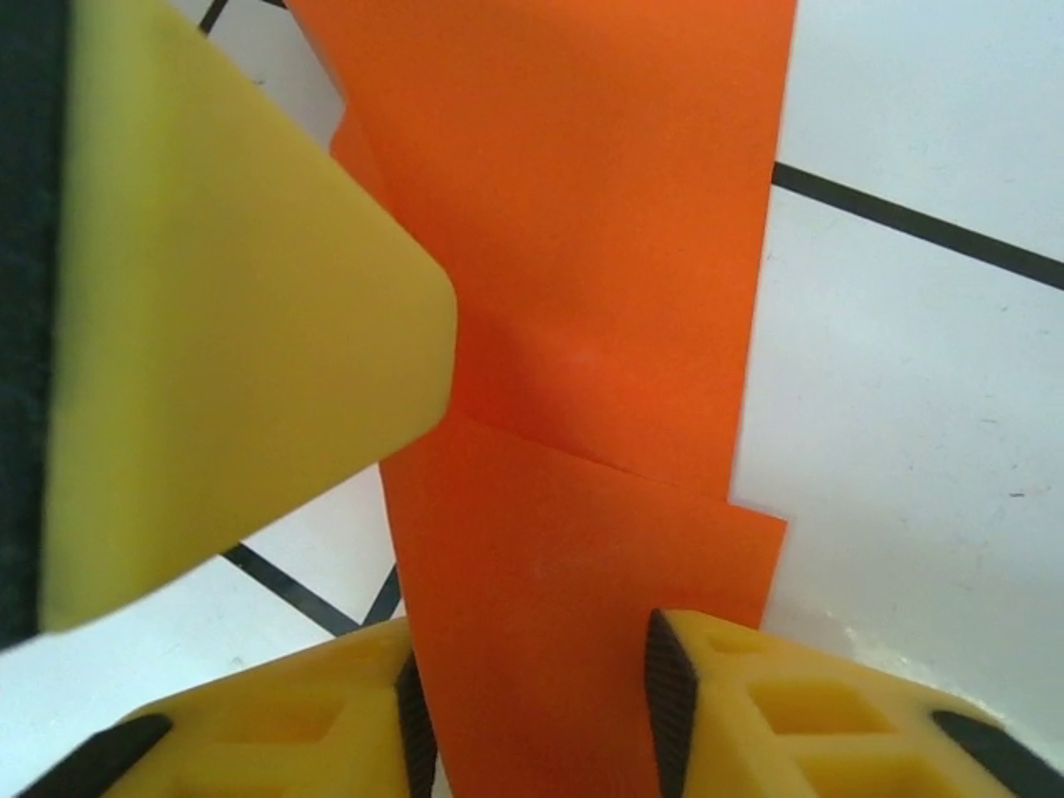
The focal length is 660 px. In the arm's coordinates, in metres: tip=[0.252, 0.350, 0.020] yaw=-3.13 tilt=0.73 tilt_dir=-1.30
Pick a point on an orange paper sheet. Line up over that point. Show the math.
Orange paper sheet: at (574, 150)
Going straight down, the gripper lands at: (554, 643)
Offset right in the picture: about 0.007 m
Offset up in the picture: about 0.082 m
Picture right, in the arm's axes = (cos(yaw), sin(yaw)) = (cos(-3.13), sin(-3.13)) = (-1.000, -0.012)
Picture up, in the arm's axes = (-sin(yaw), cos(yaw)) = (0.012, -1.000)
Move = offset right * picture right + offset up * picture up = 0.007 * (-1.000, -0.012) + 0.082 * (0.012, -1.000) = (-0.006, -0.082) m
New position = tip + move = (0.252, 0.350) + (-0.006, -0.082) = (0.246, 0.268) m
Length of the move = sqrt((-0.006)^2 + (-0.082)^2) = 0.082 m
Lined up already (within 0.02 m)? 0.082 >= 0.02, so no
